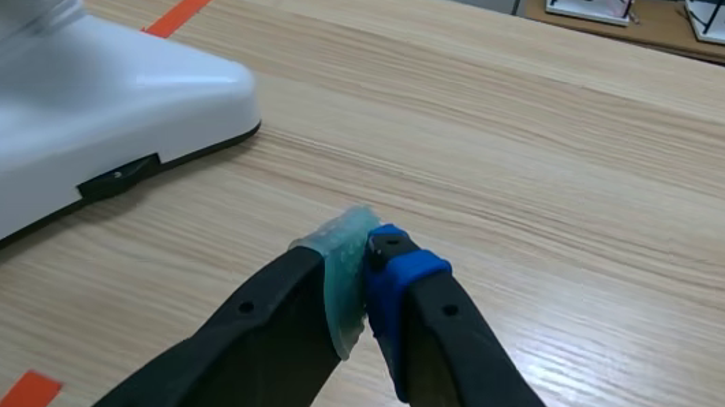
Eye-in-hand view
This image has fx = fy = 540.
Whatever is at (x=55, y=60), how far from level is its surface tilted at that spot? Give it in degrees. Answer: 19 degrees
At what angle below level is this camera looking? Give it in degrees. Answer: 49 degrees
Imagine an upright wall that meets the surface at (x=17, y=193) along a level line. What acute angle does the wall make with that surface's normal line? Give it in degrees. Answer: 89 degrees
